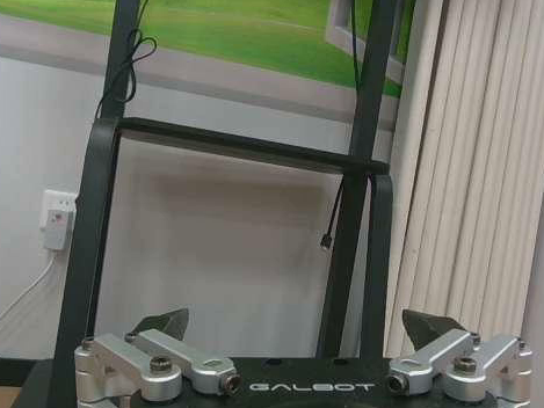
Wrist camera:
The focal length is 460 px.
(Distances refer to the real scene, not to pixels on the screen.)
(1) How much distance lies between point (515, 143) and point (72, 89), point to point?
Solution: About 39.3 inches
(2) How much distance lies between point (307, 283) and point (31, 283), point to point?
Solution: About 24.7 inches
(3) How much distance lies between point (532, 77) and point (118, 30), point to point?
Solution: About 35.8 inches
